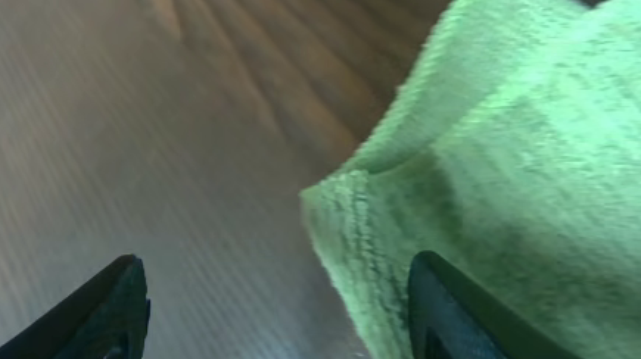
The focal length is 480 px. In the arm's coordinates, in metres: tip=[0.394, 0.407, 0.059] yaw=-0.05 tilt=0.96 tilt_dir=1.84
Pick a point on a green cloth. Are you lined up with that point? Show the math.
Green cloth: at (547, 165)
Where the gripper would land if lowered vertically: (353, 316)
Gap right in the image ≈ 0.057 m
Gap up in the image ≈ 0.026 m
Image right, in the arm's axes = (cos(yaw), sin(yaw)) = (cos(-0.05), sin(-0.05)) = (0.999, -0.050)
Image up, in the arm's axes = (-sin(yaw), cos(yaw)) = (0.050, 0.999)
Move = gap right * image right + gap up * image up = 0.057 * (0.999, -0.050) + 0.026 * (0.050, 0.999) = (0.058, 0.023) m
New position = tip + move = (0.394, 0.407) + (0.058, 0.023) = (0.452, 0.430) m
Length of the move = sqrt(0.058^2 + 0.023^2) = 0.062 m
Lined up (within 0.02 m)? 0.062 >= 0.02, so no
